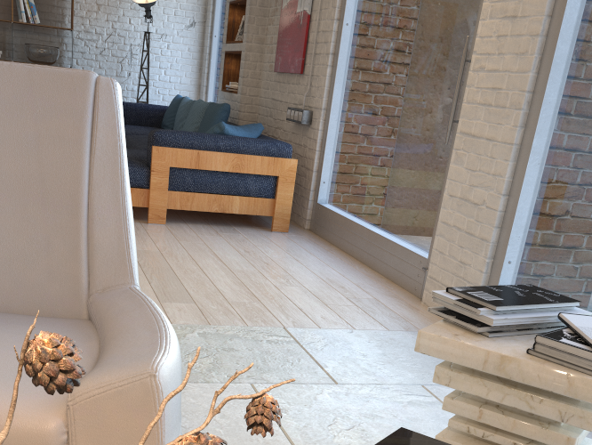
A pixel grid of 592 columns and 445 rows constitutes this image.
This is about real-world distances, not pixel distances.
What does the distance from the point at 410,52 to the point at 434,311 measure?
323 centimetres

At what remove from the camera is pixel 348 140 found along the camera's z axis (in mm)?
5853

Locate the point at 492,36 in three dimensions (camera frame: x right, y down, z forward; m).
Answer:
(0.91, -0.83, 4.03)

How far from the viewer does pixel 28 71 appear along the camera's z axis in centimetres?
208

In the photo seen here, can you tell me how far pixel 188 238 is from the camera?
211 inches

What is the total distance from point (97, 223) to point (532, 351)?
43.9 inches

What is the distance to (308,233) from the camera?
20.1ft

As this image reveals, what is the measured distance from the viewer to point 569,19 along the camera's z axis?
3604 millimetres

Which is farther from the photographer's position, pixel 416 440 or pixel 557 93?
pixel 557 93

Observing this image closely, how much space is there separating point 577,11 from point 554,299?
188 centimetres

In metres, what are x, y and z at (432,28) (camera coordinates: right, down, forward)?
(0.76, -1.05, 4.82)

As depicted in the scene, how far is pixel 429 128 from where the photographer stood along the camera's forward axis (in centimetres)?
472

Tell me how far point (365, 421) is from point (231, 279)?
1907mm

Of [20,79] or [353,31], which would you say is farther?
[353,31]

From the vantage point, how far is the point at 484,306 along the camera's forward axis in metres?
1.99

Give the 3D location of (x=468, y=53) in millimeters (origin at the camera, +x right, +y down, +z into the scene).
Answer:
(884, -834, 4405)

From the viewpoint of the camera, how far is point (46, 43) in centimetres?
969

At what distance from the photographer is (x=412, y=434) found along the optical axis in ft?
5.50

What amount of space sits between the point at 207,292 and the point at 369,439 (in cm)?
175

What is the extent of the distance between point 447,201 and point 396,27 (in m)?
1.50

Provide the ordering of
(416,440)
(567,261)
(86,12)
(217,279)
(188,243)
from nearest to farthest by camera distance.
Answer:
(416,440), (567,261), (217,279), (188,243), (86,12)

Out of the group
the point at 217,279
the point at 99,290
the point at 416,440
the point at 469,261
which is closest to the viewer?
the point at 416,440

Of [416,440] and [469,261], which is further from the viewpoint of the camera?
[469,261]
